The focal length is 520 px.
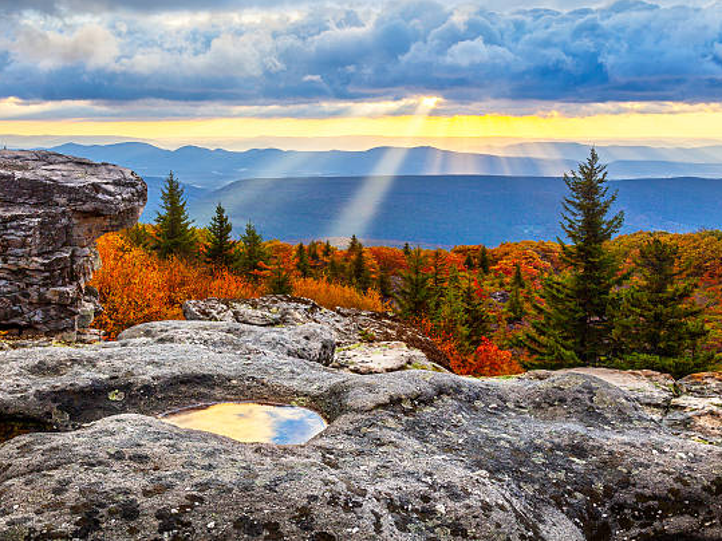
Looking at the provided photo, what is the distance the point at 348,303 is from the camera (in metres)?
28.4

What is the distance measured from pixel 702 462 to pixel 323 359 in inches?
258

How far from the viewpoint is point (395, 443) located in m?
5.24

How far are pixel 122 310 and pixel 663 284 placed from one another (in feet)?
71.5

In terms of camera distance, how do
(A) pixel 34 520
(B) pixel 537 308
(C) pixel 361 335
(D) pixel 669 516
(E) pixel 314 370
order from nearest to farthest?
(A) pixel 34 520, (D) pixel 669 516, (E) pixel 314 370, (C) pixel 361 335, (B) pixel 537 308

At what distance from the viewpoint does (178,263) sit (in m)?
35.3

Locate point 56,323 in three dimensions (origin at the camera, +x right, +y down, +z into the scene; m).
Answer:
(-8.31, 1.45, 14.00)

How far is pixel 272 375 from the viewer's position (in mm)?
7232

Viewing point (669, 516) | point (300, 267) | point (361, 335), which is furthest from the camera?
point (300, 267)

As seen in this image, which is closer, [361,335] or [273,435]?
[273,435]

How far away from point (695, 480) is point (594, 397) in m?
1.98

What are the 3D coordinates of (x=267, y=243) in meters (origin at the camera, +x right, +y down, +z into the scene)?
(-9.86, -2.87, 54.53)

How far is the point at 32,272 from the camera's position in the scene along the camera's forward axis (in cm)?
1381

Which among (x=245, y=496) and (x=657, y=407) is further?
(x=657, y=407)

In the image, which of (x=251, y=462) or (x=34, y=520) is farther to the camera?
(x=251, y=462)

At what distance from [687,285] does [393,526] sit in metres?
20.2

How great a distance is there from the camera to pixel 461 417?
6.20 m

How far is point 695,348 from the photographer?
1983 cm

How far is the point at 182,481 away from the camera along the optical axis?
12.9ft

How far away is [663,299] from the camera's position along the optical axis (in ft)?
65.9

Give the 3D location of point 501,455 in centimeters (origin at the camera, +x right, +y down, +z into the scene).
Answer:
(143, 189, 539)

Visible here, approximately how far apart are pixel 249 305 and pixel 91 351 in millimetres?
9135

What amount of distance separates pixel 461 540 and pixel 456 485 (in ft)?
1.80
